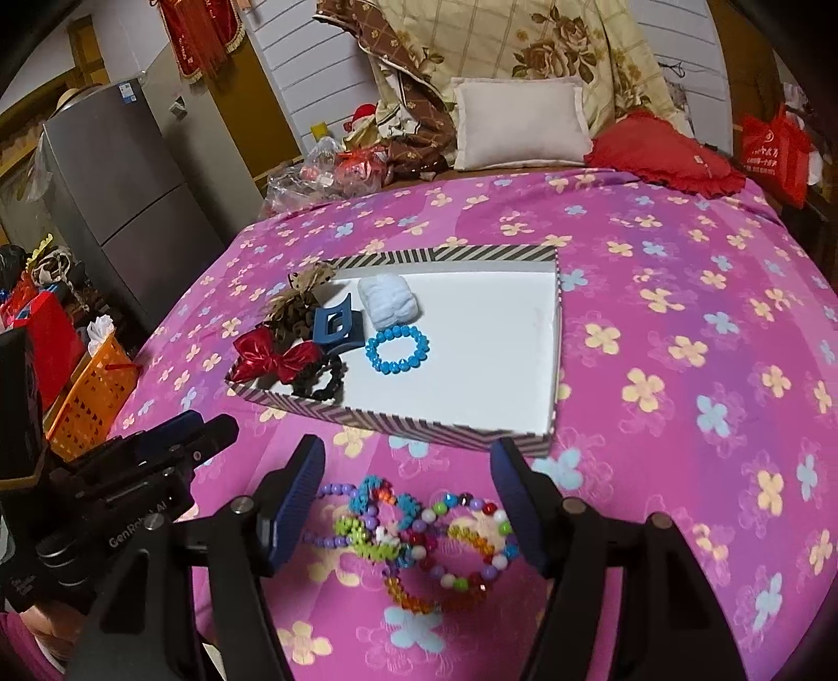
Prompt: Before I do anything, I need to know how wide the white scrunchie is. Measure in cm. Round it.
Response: ~5 cm

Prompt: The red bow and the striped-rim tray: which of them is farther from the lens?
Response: the red bow

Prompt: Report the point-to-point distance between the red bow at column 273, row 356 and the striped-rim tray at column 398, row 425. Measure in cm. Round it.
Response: ~18 cm

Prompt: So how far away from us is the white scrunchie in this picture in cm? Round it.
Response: ~32 cm

